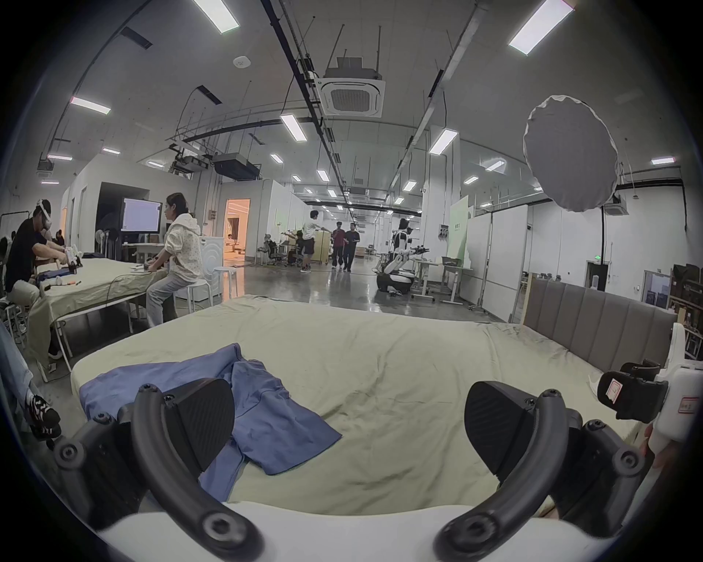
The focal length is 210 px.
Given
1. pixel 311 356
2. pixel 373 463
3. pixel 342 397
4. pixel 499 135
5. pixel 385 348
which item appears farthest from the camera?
pixel 499 135

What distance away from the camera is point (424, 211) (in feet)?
19.870

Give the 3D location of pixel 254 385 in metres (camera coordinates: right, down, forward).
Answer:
(-0.233, 0.250, 0.427)

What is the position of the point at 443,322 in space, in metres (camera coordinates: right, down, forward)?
(0.544, 0.243, 1.143)

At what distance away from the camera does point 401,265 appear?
439.2 centimetres

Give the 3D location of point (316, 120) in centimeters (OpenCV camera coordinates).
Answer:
(-75.9, -355.8, 363.0)

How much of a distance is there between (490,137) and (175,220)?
322.75 inches

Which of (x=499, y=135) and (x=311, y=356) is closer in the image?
(x=311, y=356)

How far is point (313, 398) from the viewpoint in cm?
43.8

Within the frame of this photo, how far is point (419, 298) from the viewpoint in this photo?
403.3 centimetres

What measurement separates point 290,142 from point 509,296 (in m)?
9.087

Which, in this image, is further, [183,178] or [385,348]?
[183,178]

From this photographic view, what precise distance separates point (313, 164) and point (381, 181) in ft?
9.979

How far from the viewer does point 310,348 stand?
2.256 ft

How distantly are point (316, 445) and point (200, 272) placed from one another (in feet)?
5.542

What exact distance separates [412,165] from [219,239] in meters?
7.331

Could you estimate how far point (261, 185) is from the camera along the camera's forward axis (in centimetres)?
657.6

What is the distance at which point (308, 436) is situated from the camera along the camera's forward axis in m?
0.311

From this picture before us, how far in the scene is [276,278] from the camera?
477.5 cm

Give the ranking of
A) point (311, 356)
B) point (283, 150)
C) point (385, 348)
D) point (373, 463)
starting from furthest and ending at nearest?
point (283, 150) > point (385, 348) > point (311, 356) > point (373, 463)

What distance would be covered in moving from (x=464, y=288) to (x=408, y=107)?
17.260 feet

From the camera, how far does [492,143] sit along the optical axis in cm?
508.0

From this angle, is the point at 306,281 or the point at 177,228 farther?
the point at 306,281
